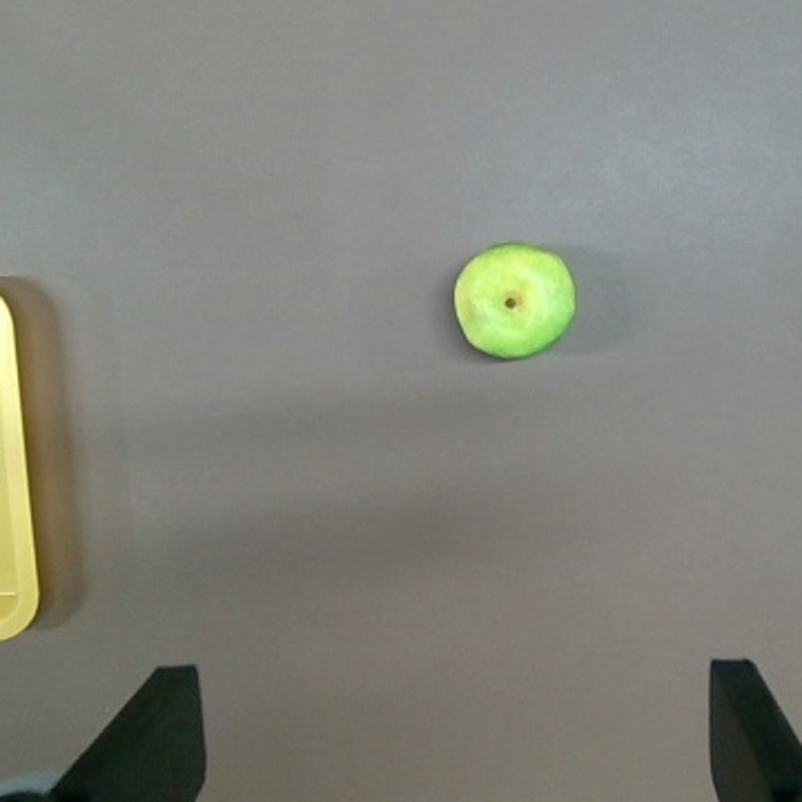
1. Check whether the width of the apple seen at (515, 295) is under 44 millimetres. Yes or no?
no
